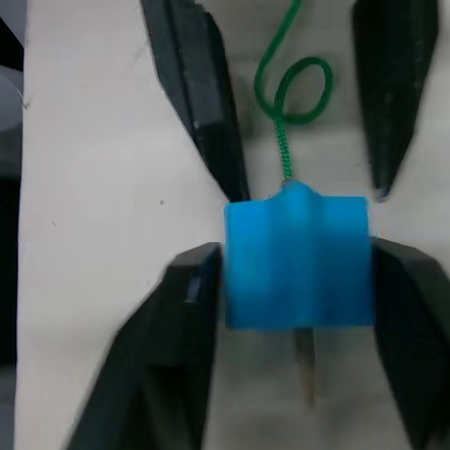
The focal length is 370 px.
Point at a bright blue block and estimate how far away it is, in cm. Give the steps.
Location: (300, 269)
Opposite edges: (225, 258), (371, 252)
Span in the image = sqrt((371 - 225)**2 + (258 - 252)**2) = 146 px
Real span ~ 3.3 cm
Distance from the camera = focal length * real span / span in the image = 370 * 3.3 / 146 = 8.4 cm
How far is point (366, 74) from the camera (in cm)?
9.9
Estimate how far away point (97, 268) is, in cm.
10.4
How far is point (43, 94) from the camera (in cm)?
12.2
